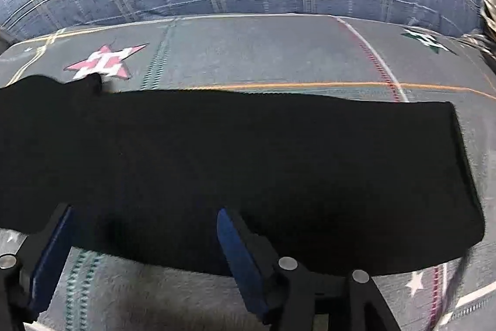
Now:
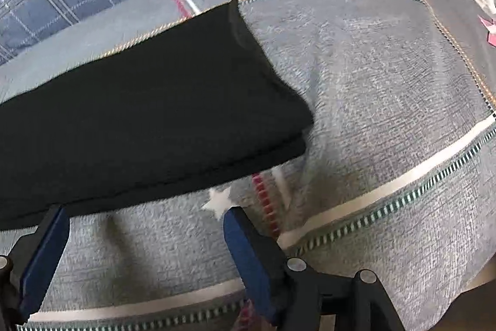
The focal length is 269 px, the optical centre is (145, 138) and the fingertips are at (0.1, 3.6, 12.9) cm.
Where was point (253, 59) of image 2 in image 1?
[463, 171]
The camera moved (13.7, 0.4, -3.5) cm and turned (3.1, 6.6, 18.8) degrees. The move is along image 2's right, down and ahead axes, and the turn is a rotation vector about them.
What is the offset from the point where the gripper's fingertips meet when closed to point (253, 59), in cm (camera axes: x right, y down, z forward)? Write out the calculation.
In image 1: (463, 171)
Lens distortion: too large to triangulate
Depth by eye: about 12.8 cm
Right of the camera: about 5.6 cm
Down from the camera: about -4.2 cm
From the fingertips = (right, down, depth) - fingertips = (5.6, -4.2, 12.8) - (0.1, 3.6, 12.9) = (5.5, -7.8, -0.1) cm
Between the fingers? no
